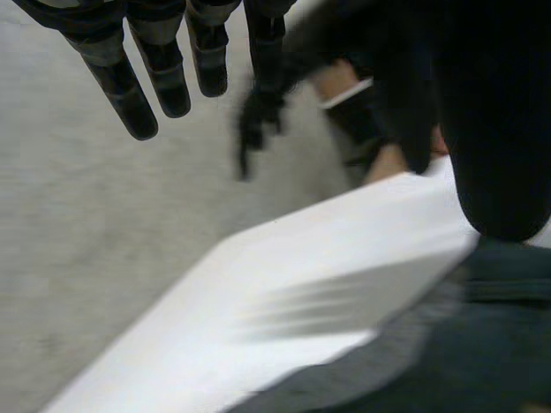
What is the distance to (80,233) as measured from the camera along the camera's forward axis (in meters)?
0.63

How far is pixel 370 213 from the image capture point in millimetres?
521

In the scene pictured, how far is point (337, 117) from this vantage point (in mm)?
1788

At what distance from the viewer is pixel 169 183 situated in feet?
2.72

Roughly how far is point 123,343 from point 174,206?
32.7cm

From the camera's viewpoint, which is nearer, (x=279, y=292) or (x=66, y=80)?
(x=279, y=292)

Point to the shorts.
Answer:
(495, 357)

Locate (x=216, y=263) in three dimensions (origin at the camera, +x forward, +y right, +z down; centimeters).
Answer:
(72.6, -12.3, 12.0)

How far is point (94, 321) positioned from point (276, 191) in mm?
694

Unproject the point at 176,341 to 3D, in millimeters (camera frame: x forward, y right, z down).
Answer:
(495, -143, 194)

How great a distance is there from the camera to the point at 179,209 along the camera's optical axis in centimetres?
82.8

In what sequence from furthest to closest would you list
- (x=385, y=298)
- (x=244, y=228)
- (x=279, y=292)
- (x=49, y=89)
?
(x=244, y=228), (x=49, y=89), (x=279, y=292), (x=385, y=298)

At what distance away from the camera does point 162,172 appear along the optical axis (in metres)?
0.82

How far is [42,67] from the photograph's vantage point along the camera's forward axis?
668 mm

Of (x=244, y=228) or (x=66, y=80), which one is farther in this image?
(x=244, y=228)

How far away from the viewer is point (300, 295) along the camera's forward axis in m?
0.40

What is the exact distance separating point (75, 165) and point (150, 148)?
18.5 cm

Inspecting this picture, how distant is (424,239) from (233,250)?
0.45m

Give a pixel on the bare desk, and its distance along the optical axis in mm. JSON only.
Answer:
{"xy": [283, 296], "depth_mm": 422}
